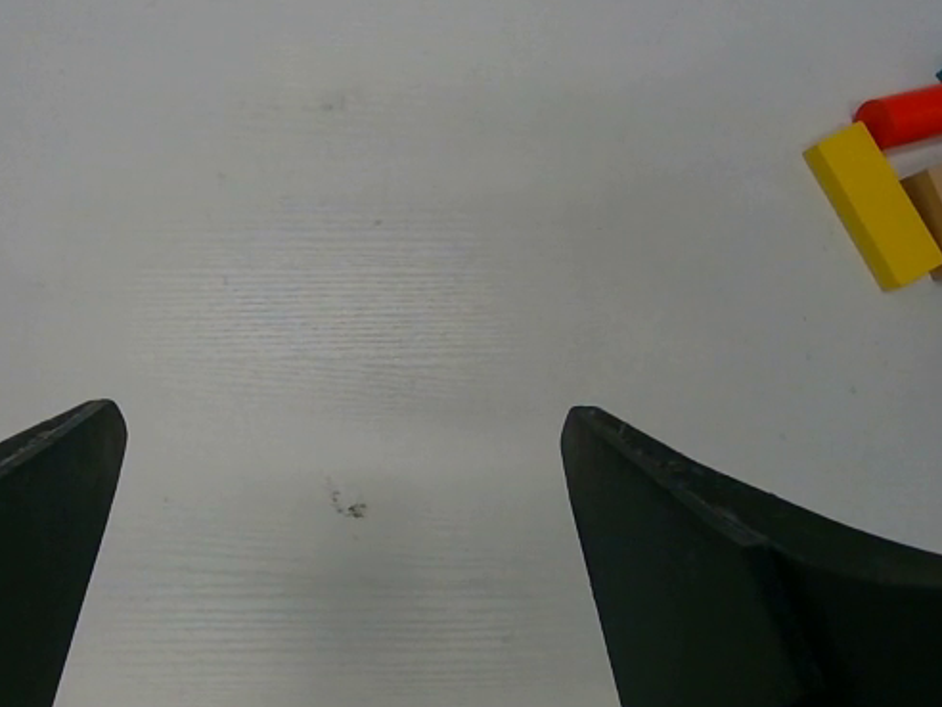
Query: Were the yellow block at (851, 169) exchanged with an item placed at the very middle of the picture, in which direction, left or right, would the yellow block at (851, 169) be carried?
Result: left
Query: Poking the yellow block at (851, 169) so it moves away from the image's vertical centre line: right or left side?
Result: left
